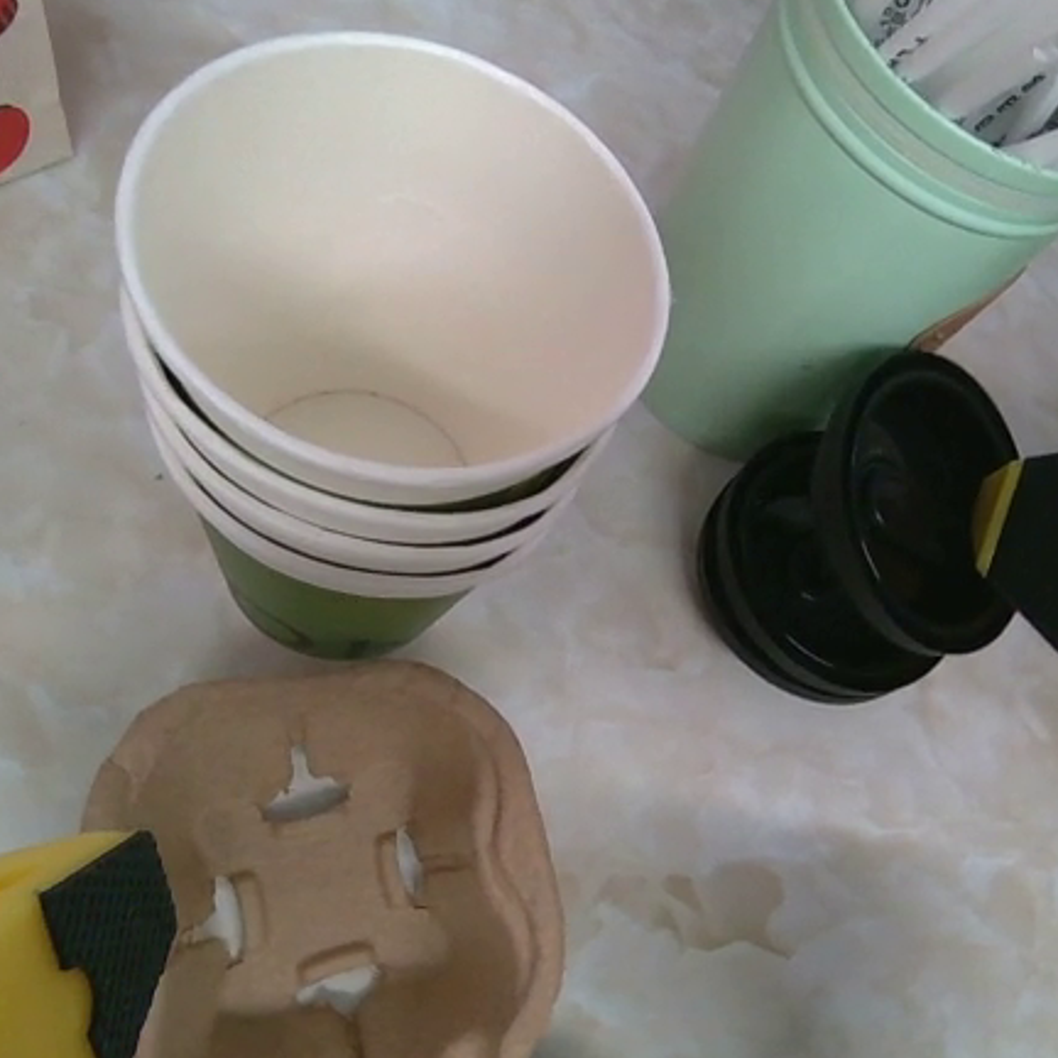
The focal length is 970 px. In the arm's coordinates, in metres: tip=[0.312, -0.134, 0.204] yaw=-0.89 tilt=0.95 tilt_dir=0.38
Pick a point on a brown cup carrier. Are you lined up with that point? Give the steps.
Brown cup carrier: pixel (319, 900)
Spot straight below the gripper: (366, 942)
Gap right in the image ≈ -0.013 m
Gap up in the image ≈ 0.011 m
Image right, in the arm's axes = (cos(yaw), sin(yaw)) = (cos(-0.89), sin(-0.89)) = (0.629, -0.777)
Image up, in the arm's axes = (-sin(yaw), cos(yaw)) = (0.777, 0.629)
Move = gap right × image right + gap up × image up = -0.013 × (0.629, -0.777) + 0.011 × (0.777, 0.629) = (0.000, 0.017) m
Goal = tip + move = (0.312, -0.134) + (0.000, 0.017) = (0.312, -0.117) m
Length of the move = √(0.000² + 0.017²) = 0.017 m
Lined up (within 0.02 m)? 0.017 < 0.02, so yes
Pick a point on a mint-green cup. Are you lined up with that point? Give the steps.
Mint-green cup: pixel (846, 236)
Spot straight below the gripper: (366, 942)
Gap right in the image ≈ 0.088 m
Gap up in the image ≈ 0.172 m
Image right, in the arm's axes = (cos(yaw), sin(yaw)) = (cos(-0.89), sin(-0.89)) = (0.629, -0.777)
Image up, in the arm's axes = (-sin(yaw), cos(yaw)) = (0.777, 0.629)
Move = gap right × image right + gap up × image up = 0.088 × (0.629, -0.777) + 0.172 × (0.777, 0.629) = (0.189, 0.040) m
Goal = tip + move = (0.312, -0.134) + (0.189, 0.040) = (0.501, -0.094) m
Length of the move = √(0.189² + 0.040²) = 0.193 m
Lined up (within 0.02 m)? 0.193 ≥ 0.02, so no
